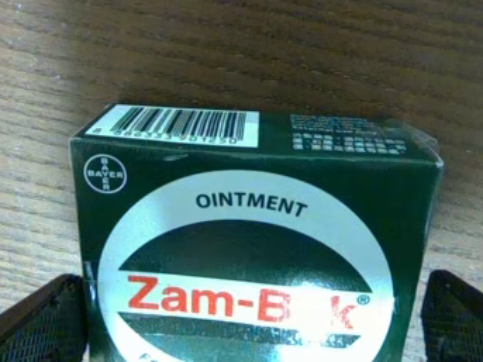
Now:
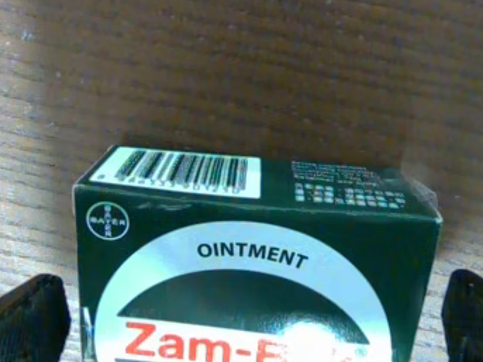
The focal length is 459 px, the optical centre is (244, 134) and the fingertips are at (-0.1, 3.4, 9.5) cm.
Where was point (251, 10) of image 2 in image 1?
out of view
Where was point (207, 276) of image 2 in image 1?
[207, 227]
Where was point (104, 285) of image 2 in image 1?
[105, 239]
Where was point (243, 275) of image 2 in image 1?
[242, 225]
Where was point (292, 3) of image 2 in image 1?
out of view
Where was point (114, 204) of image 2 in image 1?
[111, 157]
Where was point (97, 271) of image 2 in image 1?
[97, 225]
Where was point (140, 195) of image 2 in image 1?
[136, 146]
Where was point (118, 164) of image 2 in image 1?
[116, 119]
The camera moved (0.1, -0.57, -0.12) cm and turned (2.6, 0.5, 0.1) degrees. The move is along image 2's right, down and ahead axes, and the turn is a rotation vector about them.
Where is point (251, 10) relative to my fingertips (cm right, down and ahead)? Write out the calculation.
Match in image 1: out of view, so can't triangulate
Depth ≈ 9.3 cm
Right of the camera = (x - centre x) × depth / focal length = (251 - 244) × 9.3 / 459 = 0.1 cm
Down from the camera = (y - centre y) × depth / focal length = (10 - 134) × 9.3 / 459 = -2.5 cm
Offset = (right, down, depth) - fingertips = (0.1, -2.5, 9.3) - (-0.1, 3.4, 9.5) = (0.2, -5.9, -0.2) cm
If I closed now, would that point be between the fingertips? no
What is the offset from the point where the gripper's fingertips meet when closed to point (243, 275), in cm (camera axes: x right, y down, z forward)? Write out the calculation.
Match in image 1: (242, 225)
Lens distortion: small
Without the rotation = (242, 225) rotated by (-2.6, -0.5, -0.1) degrees = (238, 247)
Shift in y = 247 - 275 = -28 px
Pixels from centre = 247 - 134 = 113 px
Depth = (focal length × move down - pixels from centre × move ahead) / shift = (459 × (-0.57) - 113 × (-0.12)) / (-28) = (-261.63 - (-13.56)) / (-28) = -248.07 / (-28) = 8.9 cm
Right of the camera = (x - centre x) × depth / focal length = (243 - 244) × 8.9 / 459 = 0.0 cm
Down from the camera = (y - centre y) × depth / focal length = (275 - 134) × 8.9 / 459 = 2.7 cm
Offset = (right, down, depth) - fingertips = (0.0, 2.7, 8.9) - (-0.1, 3.4, 9.5) = (0.1, -0.7, -0.6) cm
If I closed now, would that point be between the fingertips? yes
